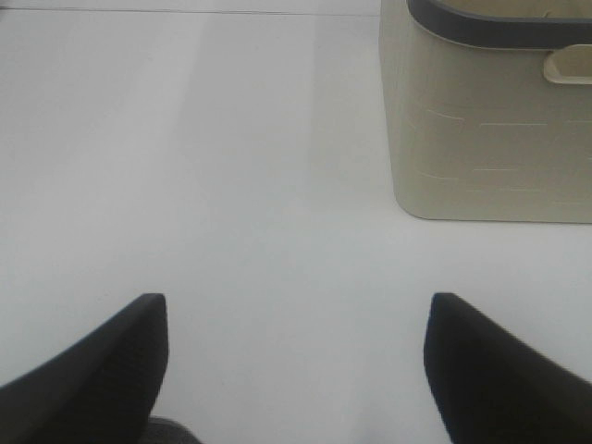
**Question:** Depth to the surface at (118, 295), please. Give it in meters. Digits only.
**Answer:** 0.403

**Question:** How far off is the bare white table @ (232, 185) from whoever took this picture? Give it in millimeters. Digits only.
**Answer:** 480

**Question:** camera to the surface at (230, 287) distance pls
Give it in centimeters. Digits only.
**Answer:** 40.6

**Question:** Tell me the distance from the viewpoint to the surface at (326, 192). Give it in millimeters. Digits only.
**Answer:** 473

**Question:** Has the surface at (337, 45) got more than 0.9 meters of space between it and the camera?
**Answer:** No.

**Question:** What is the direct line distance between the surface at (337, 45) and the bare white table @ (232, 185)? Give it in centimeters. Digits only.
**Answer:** 28.2

